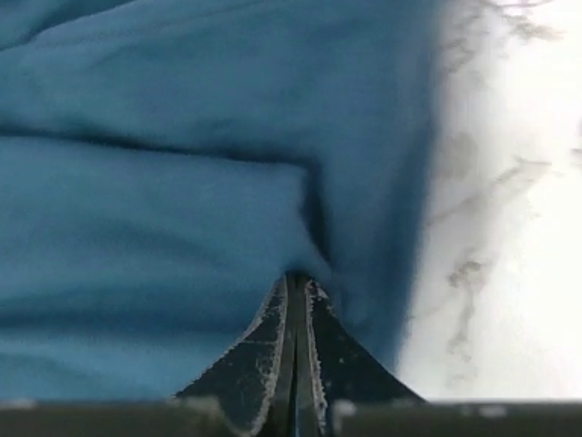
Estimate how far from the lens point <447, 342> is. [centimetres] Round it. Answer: Point <447, 342> appears at a camera distance of 15 centimetres.
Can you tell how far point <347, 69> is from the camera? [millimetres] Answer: The camera sees point <347, 69> at a depth of 140 millimetres.
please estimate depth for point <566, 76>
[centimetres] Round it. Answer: The camera sees point <566, 76> at a depth of 13 centimetres.
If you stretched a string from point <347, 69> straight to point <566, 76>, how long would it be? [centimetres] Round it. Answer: The Euclidean distance from point <347, 69> to point <566, 76> measures 5 centimetres.
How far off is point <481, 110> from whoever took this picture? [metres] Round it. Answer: The z-distance from the camera to point <481, 110> is 0.14 metres.
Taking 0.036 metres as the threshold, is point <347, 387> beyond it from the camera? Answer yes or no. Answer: Yes.
